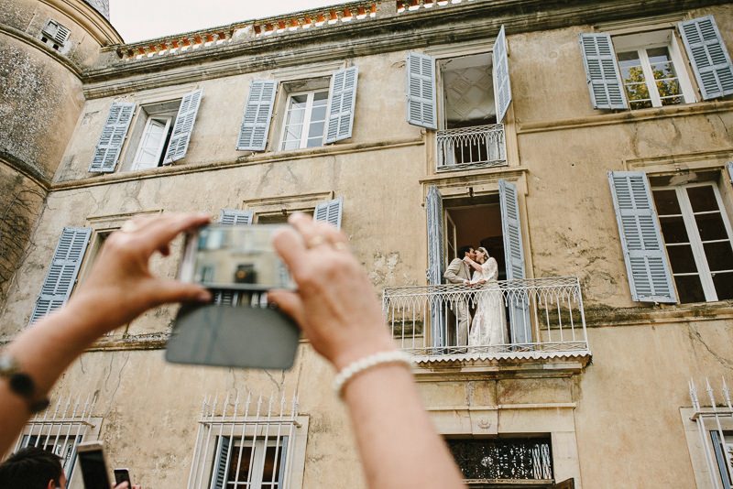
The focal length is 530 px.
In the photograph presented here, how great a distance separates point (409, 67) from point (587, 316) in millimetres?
5715

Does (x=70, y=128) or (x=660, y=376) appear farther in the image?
(x=70, y=128)

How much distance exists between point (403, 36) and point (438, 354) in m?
6.80

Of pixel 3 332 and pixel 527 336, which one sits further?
pixel 3 332

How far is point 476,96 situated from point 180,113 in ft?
21.0

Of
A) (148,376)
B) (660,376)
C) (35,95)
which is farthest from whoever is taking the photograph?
(35,95)

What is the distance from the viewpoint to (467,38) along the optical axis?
1045 centimetres

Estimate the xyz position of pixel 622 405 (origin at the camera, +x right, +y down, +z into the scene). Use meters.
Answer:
(3.14, 1.97, 6.49)

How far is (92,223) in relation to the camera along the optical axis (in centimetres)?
1058

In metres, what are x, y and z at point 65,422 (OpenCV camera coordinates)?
(-4.64, 2.74, 8.16)

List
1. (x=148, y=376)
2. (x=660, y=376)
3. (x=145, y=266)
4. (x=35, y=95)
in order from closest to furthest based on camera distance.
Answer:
1. (x=145, y=266)
2. (x=660, y=376)
3. (x=148, y=376)
4. (x=35, y=95)

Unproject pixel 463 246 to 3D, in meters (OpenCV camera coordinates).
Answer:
(1.98, 0.05, 10.86)

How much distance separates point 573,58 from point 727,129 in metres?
2.83

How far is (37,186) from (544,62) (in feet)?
34.2

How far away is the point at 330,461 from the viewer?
7.06m

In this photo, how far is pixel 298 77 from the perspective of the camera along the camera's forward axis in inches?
445

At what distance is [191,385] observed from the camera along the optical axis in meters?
8.16

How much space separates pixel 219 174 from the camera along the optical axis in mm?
10352

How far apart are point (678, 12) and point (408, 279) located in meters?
6.97

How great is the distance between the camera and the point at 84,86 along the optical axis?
12727mm

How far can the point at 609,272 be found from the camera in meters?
7.48

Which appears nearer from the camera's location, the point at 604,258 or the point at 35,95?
the point at 604,258

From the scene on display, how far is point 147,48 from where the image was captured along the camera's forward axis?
42.2 ft
